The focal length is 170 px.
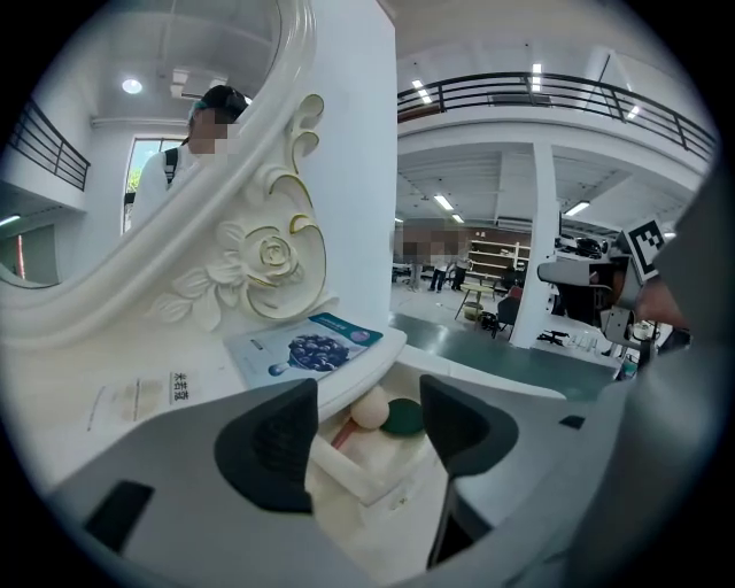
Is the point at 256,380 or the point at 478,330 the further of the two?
the point at 478,330

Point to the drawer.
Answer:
(342, 470)

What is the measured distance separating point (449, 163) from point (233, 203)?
3.477 meters

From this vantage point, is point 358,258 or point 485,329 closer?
point 358,258

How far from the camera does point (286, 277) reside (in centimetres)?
19.2

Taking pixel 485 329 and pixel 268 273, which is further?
pixel 485 329

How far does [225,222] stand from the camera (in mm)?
136

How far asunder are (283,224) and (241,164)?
0.262 ft

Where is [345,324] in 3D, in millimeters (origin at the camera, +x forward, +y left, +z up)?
(237, 29, -47)

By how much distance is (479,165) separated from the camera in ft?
7.442

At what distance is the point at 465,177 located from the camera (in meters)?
2.826

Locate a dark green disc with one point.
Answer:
(404, 419)

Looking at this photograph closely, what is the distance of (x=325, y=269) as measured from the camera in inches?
9.68

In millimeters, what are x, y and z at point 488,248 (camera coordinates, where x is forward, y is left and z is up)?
(4111, -3363, 1158)

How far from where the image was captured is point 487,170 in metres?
2.343

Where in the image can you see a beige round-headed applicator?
(368,408)

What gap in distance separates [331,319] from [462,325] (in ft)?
10.843

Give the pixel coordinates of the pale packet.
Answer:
[139,399]

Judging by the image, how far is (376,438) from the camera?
158 millimetres

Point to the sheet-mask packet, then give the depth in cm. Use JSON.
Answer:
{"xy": [308, 348], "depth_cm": 17.3}

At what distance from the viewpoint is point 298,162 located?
17.9cm

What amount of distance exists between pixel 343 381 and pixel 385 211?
16.96 inches
